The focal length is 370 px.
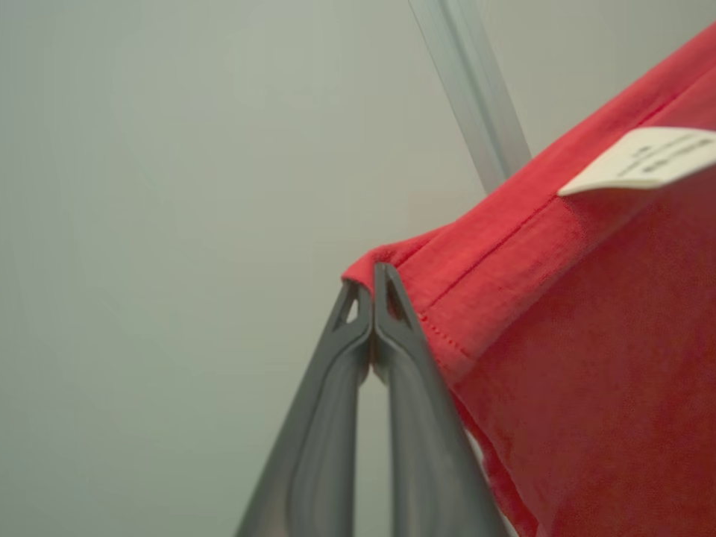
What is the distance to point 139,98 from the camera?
33.7 centimetres

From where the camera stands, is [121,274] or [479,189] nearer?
[121,274]

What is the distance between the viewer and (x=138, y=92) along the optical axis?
1.103ft

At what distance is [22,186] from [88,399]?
221 millimetres

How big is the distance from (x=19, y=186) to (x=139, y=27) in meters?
0.189

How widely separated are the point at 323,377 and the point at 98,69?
405 millimetres

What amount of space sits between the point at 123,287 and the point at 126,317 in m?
0.031

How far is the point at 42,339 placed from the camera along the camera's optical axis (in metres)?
0.352

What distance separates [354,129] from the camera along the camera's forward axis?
42.8 centimetres

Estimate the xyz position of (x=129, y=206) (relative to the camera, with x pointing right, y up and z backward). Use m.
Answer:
(-0.220, 0.060, -0.348)

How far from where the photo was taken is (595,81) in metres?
0.426

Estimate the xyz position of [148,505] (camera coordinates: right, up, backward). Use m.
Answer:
(-0.268, -0.305, -0.465)

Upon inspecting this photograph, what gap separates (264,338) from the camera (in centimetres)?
41.7

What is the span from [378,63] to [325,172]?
0.471ft

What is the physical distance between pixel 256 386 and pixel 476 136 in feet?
1.323

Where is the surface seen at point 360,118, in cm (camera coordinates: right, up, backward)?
(0.5, 18.0, -42.7)

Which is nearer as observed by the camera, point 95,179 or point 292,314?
point 95,179

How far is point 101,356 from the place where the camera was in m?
0.366

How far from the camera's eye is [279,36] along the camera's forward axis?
41.3cm

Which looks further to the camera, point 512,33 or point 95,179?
point 512,33

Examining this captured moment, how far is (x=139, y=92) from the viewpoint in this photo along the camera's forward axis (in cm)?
33.6
